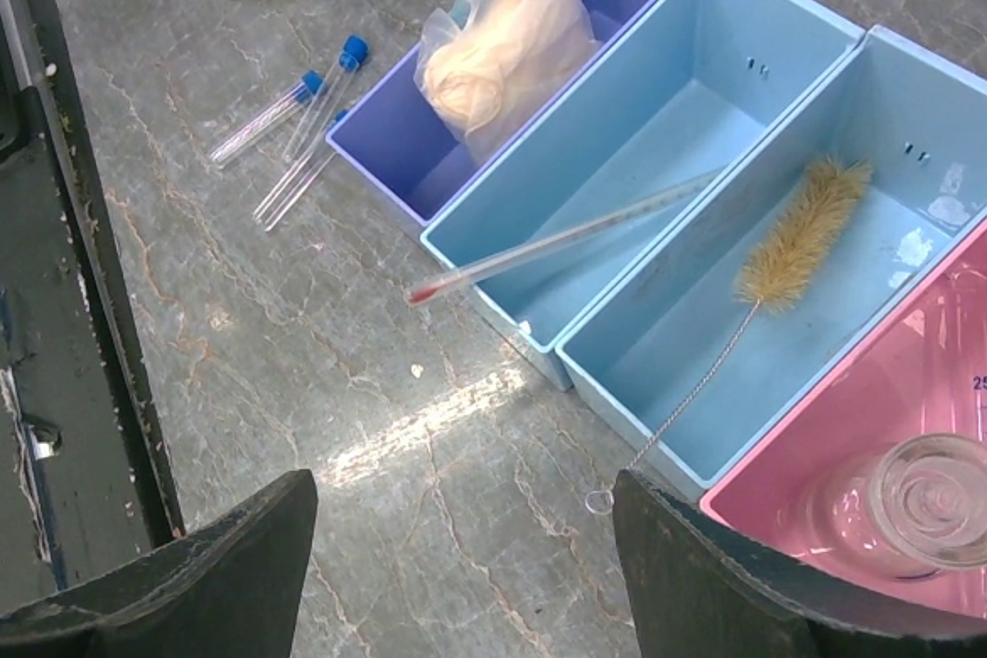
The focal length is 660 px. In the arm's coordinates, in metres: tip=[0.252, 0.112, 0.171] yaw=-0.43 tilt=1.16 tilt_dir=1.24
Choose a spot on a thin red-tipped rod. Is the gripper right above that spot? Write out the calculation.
Thin red-tipped rod: pixel (547, 245)
Where the gripper would land: (550, 544)
Gap right in the picture ≈ 0.012 m
Gap up in the picture ≈ 0.115 m
Picture right, in the arm's axes = (cos(yaw), sin(yaw)) = (cos(-0.43), sin(-0.43)) = (0.909, -0.417)
Picture up, in the arm's axes = (-sin(yaw), cos(yaw)) = (0.417, 0.909)
Move = gap right × picture right + gap up × picture up = 0.012 × (0.909, -0.417) + 0.115 × (0.417, 0.909) = (0.059, 0.100) m
Goal = tip + move = (0.252, 0.112) + (0.059, 0.100) = (0.311, 0.212) m
Length of the move = √(0.059² + 0.100²) = 0.116 m
Lined up (within 0.02 m)? 0.116 ≥ 0.02, so no
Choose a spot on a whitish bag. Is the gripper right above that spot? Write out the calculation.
Whitish bag: pixel (501, 56)
Where the gripper would land: (550, 544)
Gap right in the picture ≈ -0.002 m
Gap up in the picture ≈ 0.199 m
Picture right, in the arm's axes = (cos(yaw), sin(yaw)) = (cos(-0.43), sin(-0.43)) = (0.909, -0.417)
Picture up, in the arm's axes = (-sin(yaw), cos(yaw)) = (0.417, 0.909)
Move = gap right × picture right + gap up × picture up = -0.002 × (0.909, -0.417) + 0.199 × (0.417, 0.909) = (0.081, 0.182) m
Goal = tip + move = (0.252, 0.112) + (0.081, 0.182) = (0.333, 0.294) m
Length of the move = √(0.081² + 0.182²) = 0.199 m
Lined up (within 0.02 m)? 0.199 ≥ 0.02, so no
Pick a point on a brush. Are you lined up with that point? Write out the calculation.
Brush: pixel (795, 226)
Where the gripper would land: (550, 544)
Gap right in the picture ≈ 0.110 m
Gap up in the picture ≈ 0.120 m
Picture right, in the arm's axes = (cos(yaw), sin(yaw)) = (cos(-0.43), sin(-0.43)) = (0.909, -0.417)
Picture up, in the arm's axes = (-sin(yaw), cos(yaw)) = (0.417, 0.909)
Move = gap right × picture right + gap up × picture up = 0.110 × (0.909, -0.417) + 0.120 × (0.417, 0.909) = (0.150, 0.063) m
Goal = tip + move = (0.252, 0.112) + (0.150, 0.063) = (0.402, 0.175) m
Length of the move = √(0.150² + 0.063²) = 0.163 m
Lined up (within 0.02 m)? 0.163 ≥ 0.02, so no
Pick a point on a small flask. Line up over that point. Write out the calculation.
Small flask: pixel (938, 495)
Where the gripper would land: (550, 544)
Gap right in the picture ≈ 0.121 m
Gap up in the picture ≈ 0.004 m
Picture right, in the arm's axes = (cos(yaw), sin(yaw)) = (cos(-0.43), sin(-0.43)) = (0.909, -0.417)
Picture up, in the arm's axes = (-sin(yaw), cos(yaw)) = (0.417, 0.909)
Move = gap right × picture right + gap up × picture up = 0.121 × (0.909, -0.417) + 0.004 × (0.417, 0.909) = (0.112, -0.047) m
Goal = tip + move = (0.252, 0.112) + (0.112, -0.047) = (0.364, 0.065) m
Length of the move = √(0.112² + (-0.047)²) = 0.121 m
Already lined up (within 0.02 m)? 0.121 ≥ 0.02, so no
